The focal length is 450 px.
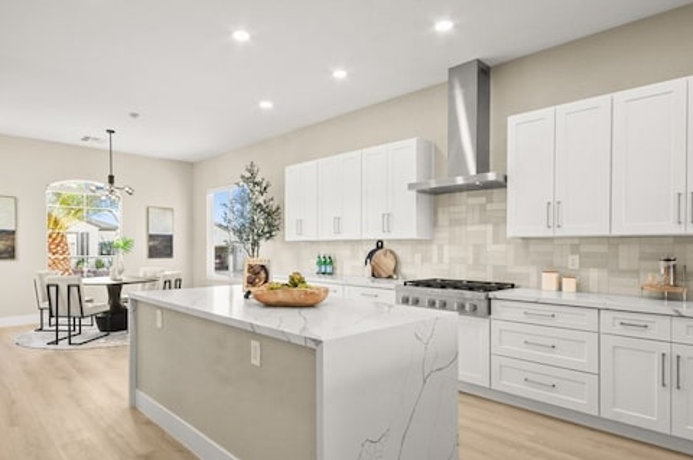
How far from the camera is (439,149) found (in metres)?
4.71

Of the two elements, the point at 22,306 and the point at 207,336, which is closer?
the point at 207,336

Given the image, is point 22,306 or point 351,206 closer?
point 351,206

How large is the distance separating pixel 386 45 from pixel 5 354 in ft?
17.0

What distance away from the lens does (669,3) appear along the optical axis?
130 inches

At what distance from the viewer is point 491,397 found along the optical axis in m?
3.59

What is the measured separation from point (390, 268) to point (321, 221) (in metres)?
1.08

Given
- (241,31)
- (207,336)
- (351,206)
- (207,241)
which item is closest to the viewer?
(207,336)

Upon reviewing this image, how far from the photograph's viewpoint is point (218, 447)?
2.36 meters

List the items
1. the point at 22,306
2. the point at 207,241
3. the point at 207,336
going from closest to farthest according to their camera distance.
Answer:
the point at 207,336
the point at 22,306
the point at 207,241

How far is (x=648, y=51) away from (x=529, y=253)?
172 cm

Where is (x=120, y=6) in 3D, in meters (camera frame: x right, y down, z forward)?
(-1.58, -1.55, 3.09)

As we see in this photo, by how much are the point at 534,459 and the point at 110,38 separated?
4251 millimetres

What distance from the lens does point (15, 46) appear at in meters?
3.63

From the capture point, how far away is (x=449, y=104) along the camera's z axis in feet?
14.1

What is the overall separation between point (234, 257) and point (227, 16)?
5093mm

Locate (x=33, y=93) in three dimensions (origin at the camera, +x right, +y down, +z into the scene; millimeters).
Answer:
(-3401, -1485, 4722)

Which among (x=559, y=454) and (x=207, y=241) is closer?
(x=559, y=454)

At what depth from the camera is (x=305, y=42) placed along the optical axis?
3726mm

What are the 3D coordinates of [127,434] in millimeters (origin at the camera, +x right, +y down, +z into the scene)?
(-1436, 1344, 2787)

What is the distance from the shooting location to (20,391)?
11.6ft

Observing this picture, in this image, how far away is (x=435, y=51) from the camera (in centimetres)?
395

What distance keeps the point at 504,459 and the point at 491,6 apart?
2.97m
